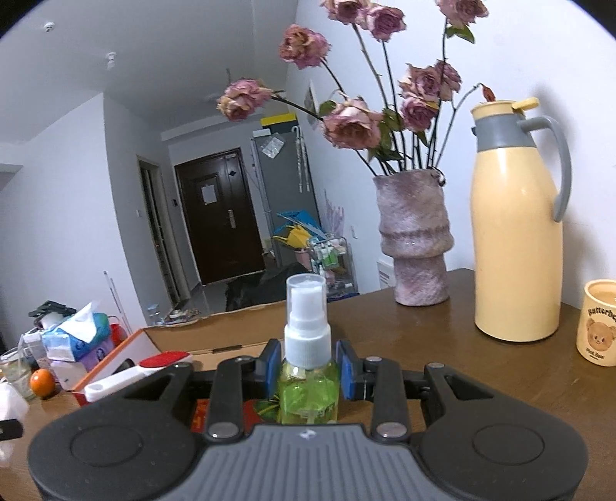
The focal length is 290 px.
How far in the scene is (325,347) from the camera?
120mm

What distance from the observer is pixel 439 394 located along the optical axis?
0.233 feet

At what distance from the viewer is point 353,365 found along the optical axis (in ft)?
0.34

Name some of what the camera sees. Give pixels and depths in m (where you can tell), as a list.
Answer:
- brush (135,376)
- small green spray bottle (308,370): 0.119 m
- cream thermos jug (518,239): 0.272 m
- bear mug (599,324)
- cardboard box (127,347): 0.407 m

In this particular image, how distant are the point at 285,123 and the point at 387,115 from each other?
2857mm

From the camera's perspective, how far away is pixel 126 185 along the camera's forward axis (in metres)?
2.54

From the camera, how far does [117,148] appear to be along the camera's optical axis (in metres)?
2.32

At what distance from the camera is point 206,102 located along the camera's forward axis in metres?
3.28

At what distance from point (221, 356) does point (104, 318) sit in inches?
10.80

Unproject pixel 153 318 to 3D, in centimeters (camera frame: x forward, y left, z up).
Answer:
(266.7, 163.4, -41.7)

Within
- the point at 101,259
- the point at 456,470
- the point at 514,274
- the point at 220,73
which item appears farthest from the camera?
the point at 220,73

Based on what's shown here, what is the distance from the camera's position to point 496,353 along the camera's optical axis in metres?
0.30

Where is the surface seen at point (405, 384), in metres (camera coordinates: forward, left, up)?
(0.090, -0.033, -0.036)

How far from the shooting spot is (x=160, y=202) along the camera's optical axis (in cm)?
365.0

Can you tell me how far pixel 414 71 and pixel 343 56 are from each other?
115.9 cm

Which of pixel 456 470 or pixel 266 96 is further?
pixel 266 96

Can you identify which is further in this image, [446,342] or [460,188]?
[460,188]

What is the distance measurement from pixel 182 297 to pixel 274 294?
2.74 metres
